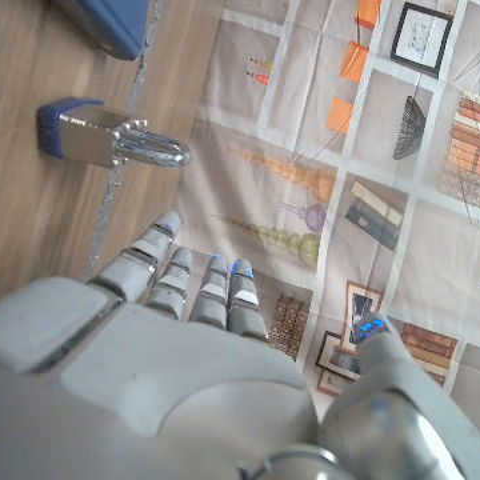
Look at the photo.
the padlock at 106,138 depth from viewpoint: 16.0 centimetres.
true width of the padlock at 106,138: 3.1 centimetres.
